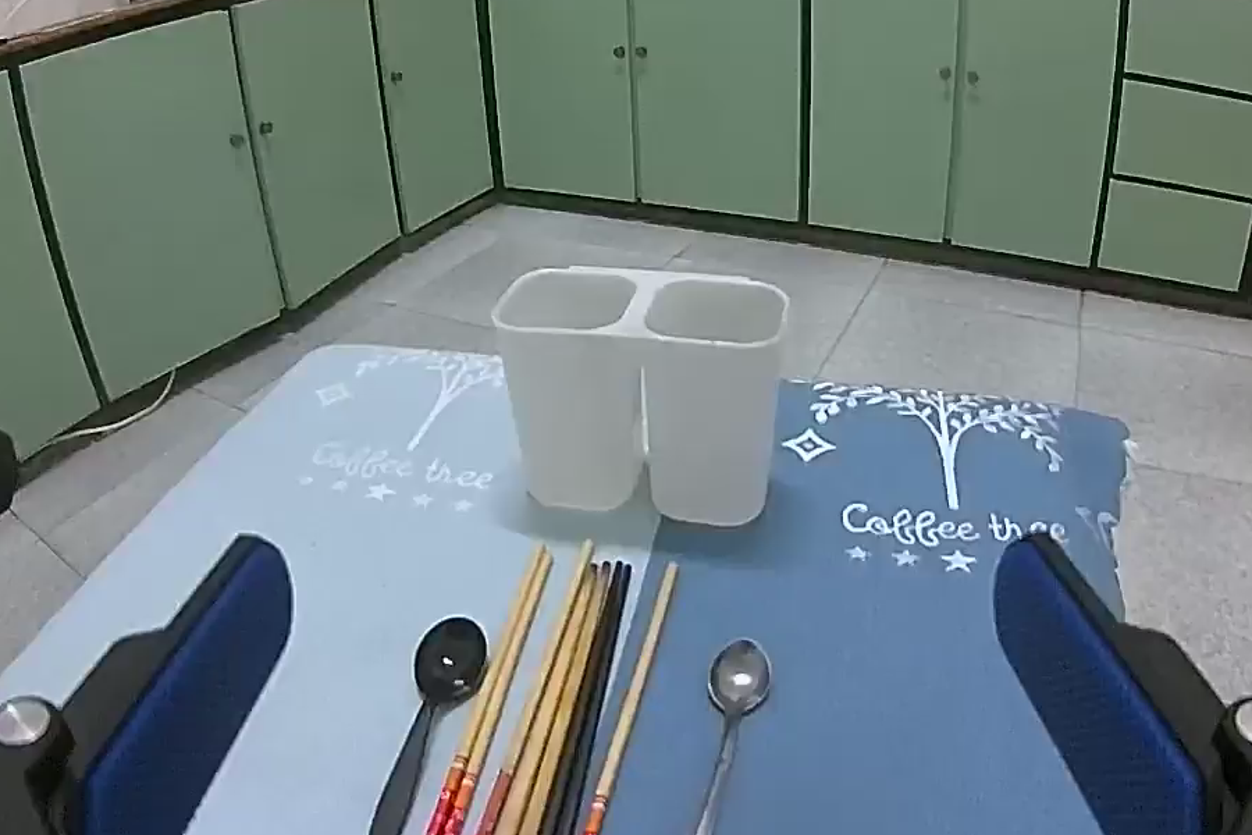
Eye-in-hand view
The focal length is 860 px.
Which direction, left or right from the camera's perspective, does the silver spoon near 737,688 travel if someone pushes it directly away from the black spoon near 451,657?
right

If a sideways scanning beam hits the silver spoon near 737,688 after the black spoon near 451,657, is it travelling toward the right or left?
right

